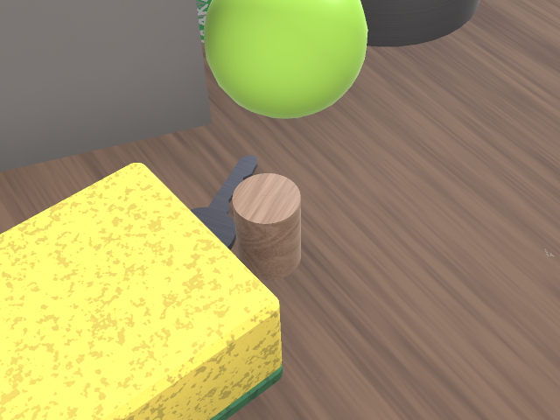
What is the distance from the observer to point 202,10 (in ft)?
1.079

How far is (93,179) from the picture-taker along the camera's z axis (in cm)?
28.7

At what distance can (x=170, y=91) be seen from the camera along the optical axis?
11.32 inches

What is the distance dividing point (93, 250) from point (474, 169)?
15.0 centimetres

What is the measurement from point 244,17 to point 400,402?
0.468 ft

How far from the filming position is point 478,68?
325mm

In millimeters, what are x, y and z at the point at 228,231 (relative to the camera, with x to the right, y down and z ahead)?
(-18, 8, 264)

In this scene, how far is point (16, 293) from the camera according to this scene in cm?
20.3

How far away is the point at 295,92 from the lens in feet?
0.899

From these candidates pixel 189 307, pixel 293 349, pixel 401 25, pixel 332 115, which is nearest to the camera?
pixel 189 307

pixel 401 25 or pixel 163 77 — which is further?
pixel 401 25

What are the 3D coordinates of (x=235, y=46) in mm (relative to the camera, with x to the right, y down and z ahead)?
(-16, -59, 269)

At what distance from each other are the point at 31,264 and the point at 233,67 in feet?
0.352

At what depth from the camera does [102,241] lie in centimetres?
21.4

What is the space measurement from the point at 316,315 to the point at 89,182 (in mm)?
105

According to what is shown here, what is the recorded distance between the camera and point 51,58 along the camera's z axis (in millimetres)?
261

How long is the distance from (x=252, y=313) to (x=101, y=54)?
0.123 metres

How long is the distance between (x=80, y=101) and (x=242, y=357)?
12.8 cm

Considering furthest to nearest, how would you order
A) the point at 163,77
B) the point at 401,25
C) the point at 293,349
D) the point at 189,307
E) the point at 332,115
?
the point at 401,25 → the point at 332,115 → the point at 163,77 → the point at 293,349 → the point at 189,307

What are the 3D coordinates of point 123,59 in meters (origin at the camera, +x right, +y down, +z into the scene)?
(-0.057, -0.055, 0.271)

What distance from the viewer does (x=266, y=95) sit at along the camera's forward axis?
0.906 ft

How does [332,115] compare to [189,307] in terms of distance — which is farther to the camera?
[332,115]

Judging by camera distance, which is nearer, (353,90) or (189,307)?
(189,307)
